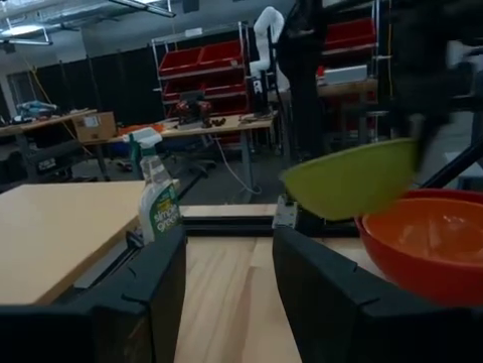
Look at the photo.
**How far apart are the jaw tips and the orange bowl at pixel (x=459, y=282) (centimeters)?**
approximately 41.7cm

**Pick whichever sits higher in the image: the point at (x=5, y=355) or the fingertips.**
the fingertips

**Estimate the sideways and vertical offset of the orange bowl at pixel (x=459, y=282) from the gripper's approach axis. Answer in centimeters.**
29.3cm to the right and 18.8cm down

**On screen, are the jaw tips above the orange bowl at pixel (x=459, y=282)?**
yes

